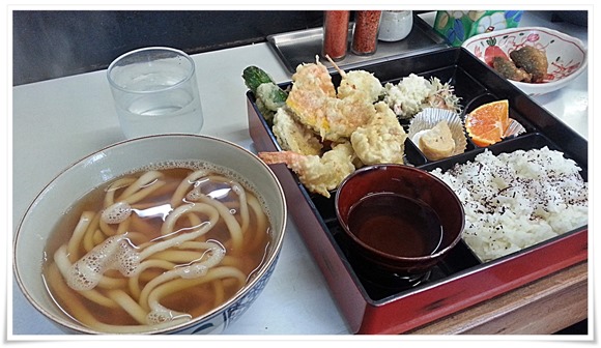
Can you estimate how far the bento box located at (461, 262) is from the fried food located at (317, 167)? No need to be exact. The distance is about 13 centimeters.
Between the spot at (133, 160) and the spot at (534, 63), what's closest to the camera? That would be the spot at (133, 160).
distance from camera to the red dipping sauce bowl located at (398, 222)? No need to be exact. I'd say 57 centimeters.
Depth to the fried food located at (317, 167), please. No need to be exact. 58 centimeters from the camera.
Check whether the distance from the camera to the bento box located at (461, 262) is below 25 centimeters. No.
